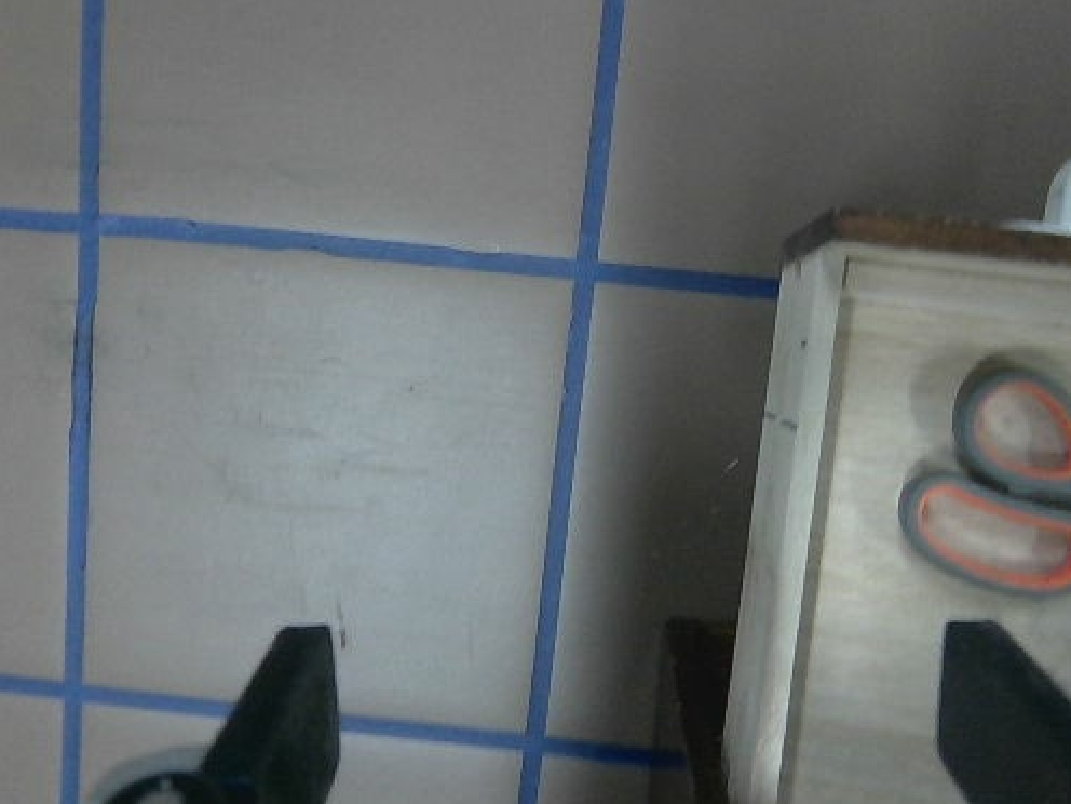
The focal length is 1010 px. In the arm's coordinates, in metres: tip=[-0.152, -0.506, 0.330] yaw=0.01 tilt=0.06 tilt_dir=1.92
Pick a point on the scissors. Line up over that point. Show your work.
Scissors: at (1046, 511)
Going straight down, the gripper lands at: (620, 367)
Gap right in the picture ≈ 0.150 m
Gap up in the picture ≈ -0.036 m
Picture right, in the arm's axes = (cos(yaw), sin(yaw)) = (cos(0.01), sin(0.01)) = (1.000, 0.010)
Picture up, in the arm's axes = (-sin(yaw), cos(yaw)) = (-0.010, 1.000)
Move = gap right × picture right + gap up × picture up = 0.150 × (1.000, 0.010) + (-0.036) × (-0.010, 1.000) = (0.150, -0.034) m
Goal = tip + move = (-0.152, -0.506) + (0.150, -0.034) = (-0.002, -0.540) m
Length of the move = √(0.150² + (-0.034)²) = 0.154 m
Lined up before the move (within 0.02 m)? 0.154 ≥ 0.02, so no
